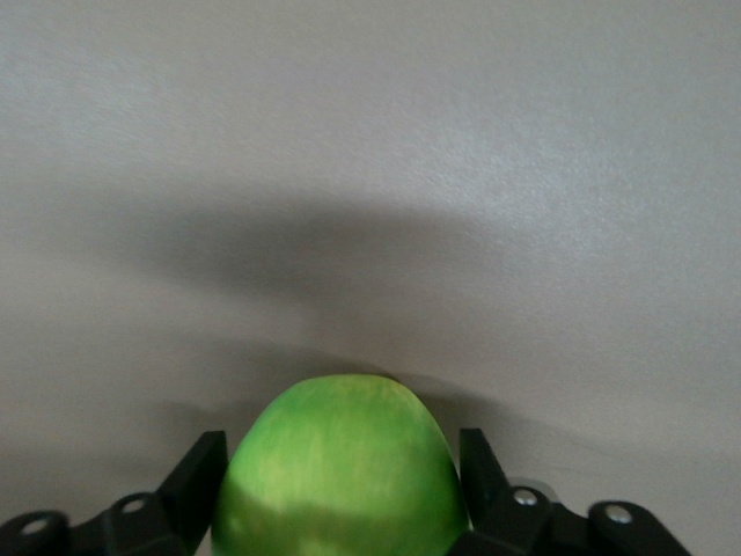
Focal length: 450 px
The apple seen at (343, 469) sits 51 millimeters from the gripper's fingertips.
